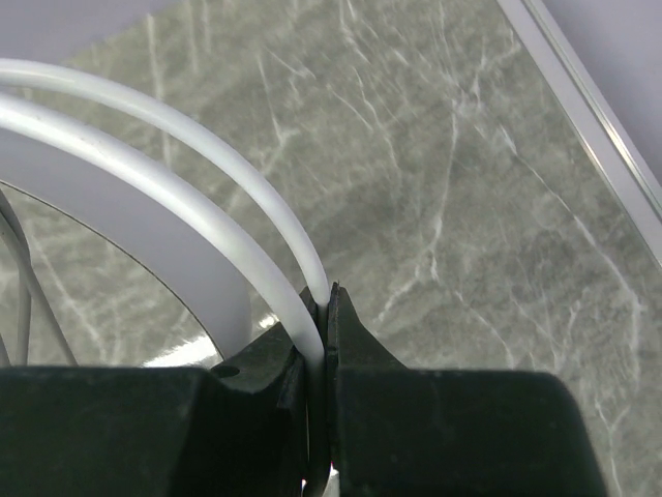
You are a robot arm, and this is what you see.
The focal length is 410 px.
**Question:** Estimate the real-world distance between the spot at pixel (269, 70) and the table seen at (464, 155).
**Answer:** About 0.217 m apart.

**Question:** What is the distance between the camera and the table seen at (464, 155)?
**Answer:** Depth: 0.392 m.

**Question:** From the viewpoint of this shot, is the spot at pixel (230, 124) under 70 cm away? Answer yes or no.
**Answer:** Yes.

